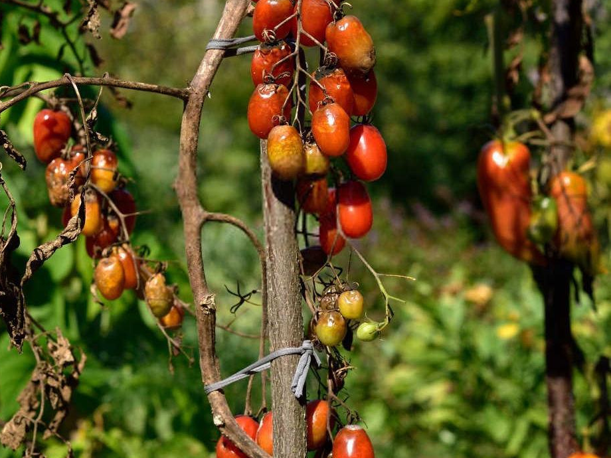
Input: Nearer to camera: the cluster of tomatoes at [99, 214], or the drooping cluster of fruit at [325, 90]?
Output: the drooping cluster of fruit
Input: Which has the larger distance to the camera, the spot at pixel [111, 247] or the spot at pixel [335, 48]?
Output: the spot at pixel [111, 247]
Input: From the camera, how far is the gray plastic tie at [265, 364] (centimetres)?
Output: 95 cm
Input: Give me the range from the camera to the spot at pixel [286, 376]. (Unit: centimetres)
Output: 93 cm
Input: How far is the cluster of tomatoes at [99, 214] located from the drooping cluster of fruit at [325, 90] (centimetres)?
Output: 26 cm
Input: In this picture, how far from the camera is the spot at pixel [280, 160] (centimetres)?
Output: 87 cm
